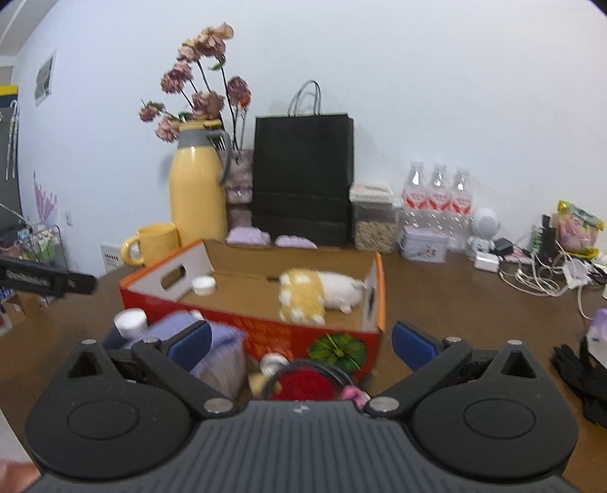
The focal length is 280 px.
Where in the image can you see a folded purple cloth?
(224, 353)

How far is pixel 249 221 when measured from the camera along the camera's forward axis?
77.5 centimetres

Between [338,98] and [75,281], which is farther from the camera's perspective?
[338,98]

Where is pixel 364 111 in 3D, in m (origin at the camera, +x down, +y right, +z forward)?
(-0.377, 0.165, 0.674)

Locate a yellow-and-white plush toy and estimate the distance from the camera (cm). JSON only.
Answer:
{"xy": [315, 294], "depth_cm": 37.0}

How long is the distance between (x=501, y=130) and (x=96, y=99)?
1631 millimetres

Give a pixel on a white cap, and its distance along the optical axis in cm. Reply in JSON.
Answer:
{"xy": [203, 285], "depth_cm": 45.6}

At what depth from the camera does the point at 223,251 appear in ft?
1.713

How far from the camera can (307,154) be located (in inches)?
25.74

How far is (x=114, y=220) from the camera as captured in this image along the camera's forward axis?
3.652 feet

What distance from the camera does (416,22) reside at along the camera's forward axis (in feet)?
1.747

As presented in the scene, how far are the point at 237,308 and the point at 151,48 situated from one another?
1096 mm

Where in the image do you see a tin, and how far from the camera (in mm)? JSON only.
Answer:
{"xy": [425, 243], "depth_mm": 606}

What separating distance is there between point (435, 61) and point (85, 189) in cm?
160.4

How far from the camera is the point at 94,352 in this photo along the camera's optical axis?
0.067 meters

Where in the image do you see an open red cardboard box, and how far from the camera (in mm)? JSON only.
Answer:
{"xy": [266, 330], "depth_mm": 278}

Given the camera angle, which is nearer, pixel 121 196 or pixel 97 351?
pixel 97 351

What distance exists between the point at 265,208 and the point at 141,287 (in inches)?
17.12

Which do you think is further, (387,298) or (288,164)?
(288,164)

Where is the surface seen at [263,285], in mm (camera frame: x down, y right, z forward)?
(56, -69, 497)

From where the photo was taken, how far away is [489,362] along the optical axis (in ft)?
0.242

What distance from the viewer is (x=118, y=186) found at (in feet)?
3.413
